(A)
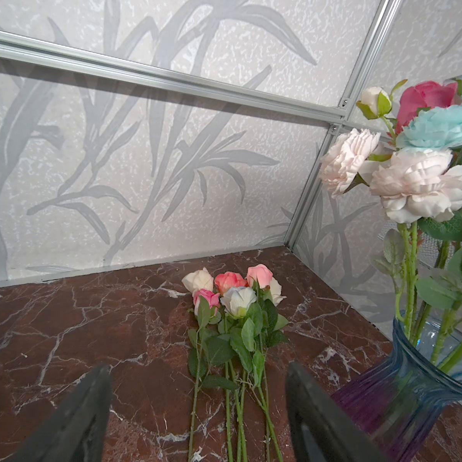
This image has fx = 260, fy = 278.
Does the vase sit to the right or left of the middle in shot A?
Right.
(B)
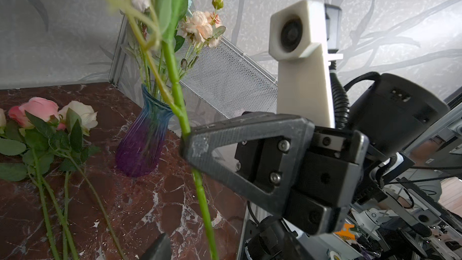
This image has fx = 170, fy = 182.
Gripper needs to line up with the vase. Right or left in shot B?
Left.
